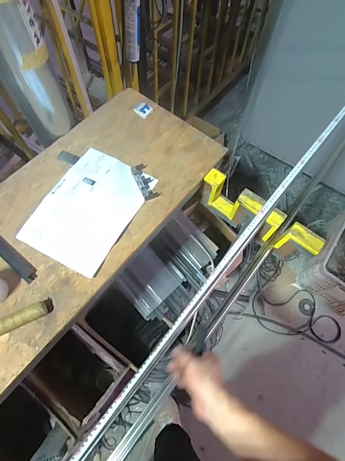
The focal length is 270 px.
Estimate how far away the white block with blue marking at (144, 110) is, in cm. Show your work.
Edge pixels: (137, 104), (149, 116)
Real size ≈ 4.6 cm
Size in the image = √((149 − 137)² + (116 − 104)²) = 17 px
Distance from the camera = focal length × real size / size in the image = 270 × 4.6 / 17 = 73.1 cm
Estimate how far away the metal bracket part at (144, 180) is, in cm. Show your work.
Edge pixels: (132, 167), (148, 198)
Real size ≈ 8.8 cm
Size in the image = √((148 − 132)² + (198 − 167)²) = 35 px
Distance from the camera = focal length × real size / size in the image = 270 × 8.8 / 35 = 67.9 cm
